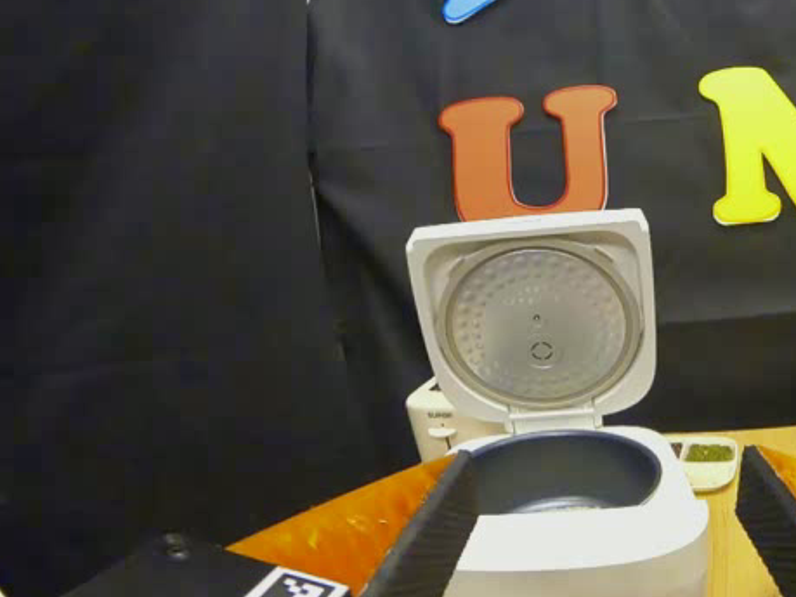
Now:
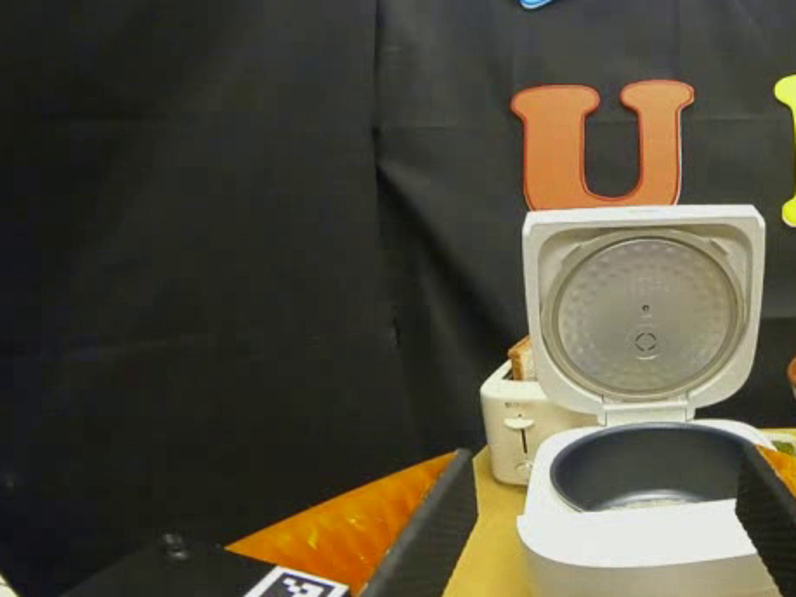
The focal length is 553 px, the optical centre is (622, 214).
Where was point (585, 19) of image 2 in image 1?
[507, 30]
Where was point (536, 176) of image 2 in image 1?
[466, 189]
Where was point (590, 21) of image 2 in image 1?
[513, 31]
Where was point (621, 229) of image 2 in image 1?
[501, 241]
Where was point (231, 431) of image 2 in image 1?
[193, 449]
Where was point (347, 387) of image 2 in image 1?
[302, 405]
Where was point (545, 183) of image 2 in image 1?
[474, 195]
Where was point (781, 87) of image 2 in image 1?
[706, 83]
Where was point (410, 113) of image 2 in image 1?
[345, 135]
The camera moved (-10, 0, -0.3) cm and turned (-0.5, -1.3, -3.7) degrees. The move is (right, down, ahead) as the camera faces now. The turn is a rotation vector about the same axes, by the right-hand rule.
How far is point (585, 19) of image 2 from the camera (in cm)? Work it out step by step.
Match in image 1: (507, 30)
Lens distortion: too large to triangulate
Estimated depth ≈ 97.6 cm
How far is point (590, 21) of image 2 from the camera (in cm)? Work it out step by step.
Match in image 1: (513, 31)
Lens distortion: too large to triangulate
Estimated depth ≈ 97.5 cm
